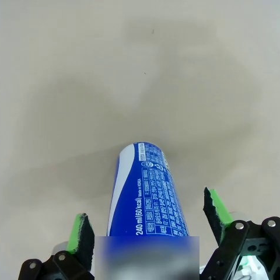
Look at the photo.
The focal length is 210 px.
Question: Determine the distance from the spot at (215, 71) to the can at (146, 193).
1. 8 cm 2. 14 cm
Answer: 2

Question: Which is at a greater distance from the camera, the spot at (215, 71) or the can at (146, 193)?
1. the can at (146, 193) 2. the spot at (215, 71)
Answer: 2

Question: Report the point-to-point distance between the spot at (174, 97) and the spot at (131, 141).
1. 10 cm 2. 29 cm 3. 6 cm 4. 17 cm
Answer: 3

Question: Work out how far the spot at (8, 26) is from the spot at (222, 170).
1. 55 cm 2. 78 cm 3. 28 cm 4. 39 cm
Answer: 3

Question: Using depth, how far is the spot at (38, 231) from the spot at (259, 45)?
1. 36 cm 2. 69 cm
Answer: 1

